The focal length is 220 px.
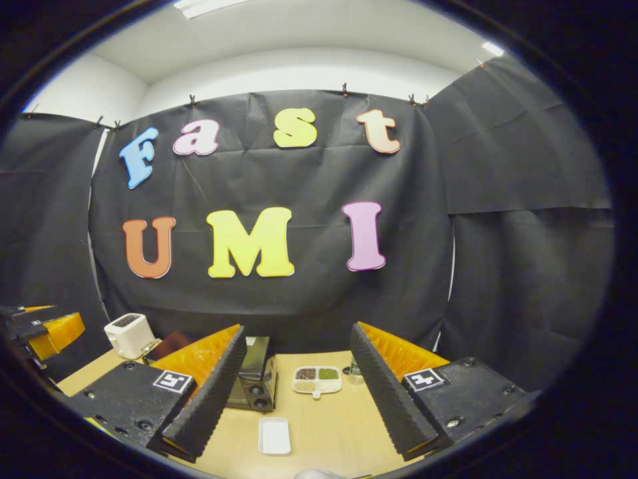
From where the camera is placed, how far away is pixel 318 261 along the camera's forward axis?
2.692 feet

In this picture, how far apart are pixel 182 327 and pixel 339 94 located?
1.457m

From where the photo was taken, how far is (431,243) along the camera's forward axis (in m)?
0.823

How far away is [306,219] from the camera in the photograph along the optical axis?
0.825m

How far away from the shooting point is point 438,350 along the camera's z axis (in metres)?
0.816

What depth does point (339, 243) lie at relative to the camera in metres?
0.822

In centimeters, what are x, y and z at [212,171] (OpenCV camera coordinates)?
(-43.9, -33.1, 78.5)

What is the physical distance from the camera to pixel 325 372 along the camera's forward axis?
590 millimetres

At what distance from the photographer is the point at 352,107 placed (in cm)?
83.4

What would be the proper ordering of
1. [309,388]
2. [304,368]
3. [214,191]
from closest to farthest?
1. [309,388]
2. [304,368]
3. [214,191]

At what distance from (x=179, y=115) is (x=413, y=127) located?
1148 mm

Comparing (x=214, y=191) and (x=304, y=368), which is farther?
(x=214, y=191)

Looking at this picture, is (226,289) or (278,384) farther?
(226,289)

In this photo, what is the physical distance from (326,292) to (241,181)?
0.609 meters

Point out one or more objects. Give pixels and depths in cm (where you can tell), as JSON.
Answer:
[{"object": "food tray", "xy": [317, 380], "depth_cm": 54.7}, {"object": "small empty white tray", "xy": [274, 436]}]

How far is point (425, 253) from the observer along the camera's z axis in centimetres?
82.7

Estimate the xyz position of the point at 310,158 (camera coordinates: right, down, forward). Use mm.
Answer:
(-28, -375, 822)

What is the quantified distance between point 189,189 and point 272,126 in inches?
18.98
